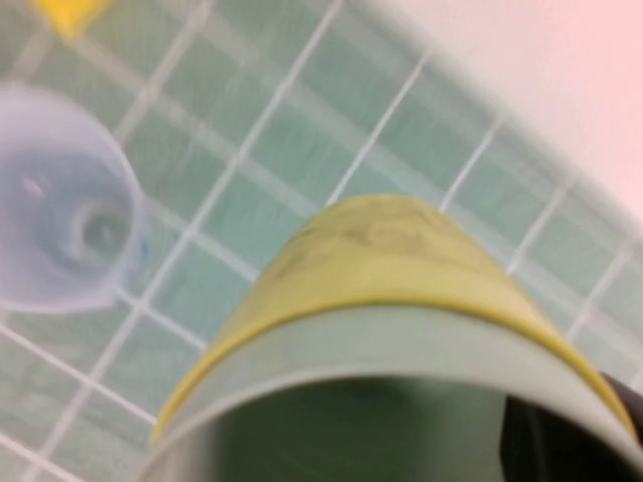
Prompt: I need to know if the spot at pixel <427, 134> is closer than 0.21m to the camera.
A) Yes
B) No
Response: B

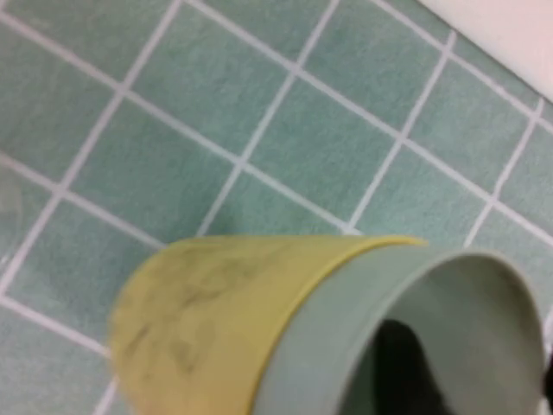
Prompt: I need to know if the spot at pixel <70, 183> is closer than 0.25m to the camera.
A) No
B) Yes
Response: B

